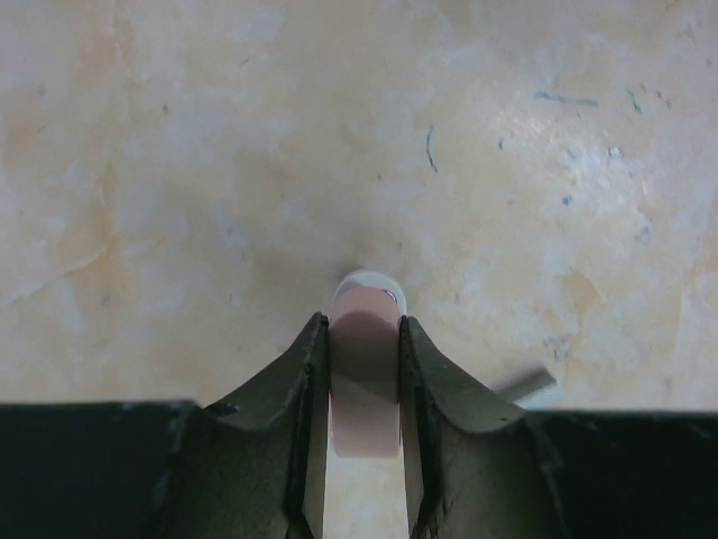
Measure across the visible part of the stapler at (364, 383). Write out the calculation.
Physical span ≈ 6.9 cm
Edges: (362, 456), (368, 272)
Span in pixels = sqrt((368 - 362)^2 + (456 - 272)^2) = 184 px
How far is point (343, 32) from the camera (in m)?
0.167
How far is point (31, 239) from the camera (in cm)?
18.9
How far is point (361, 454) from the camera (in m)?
0.140
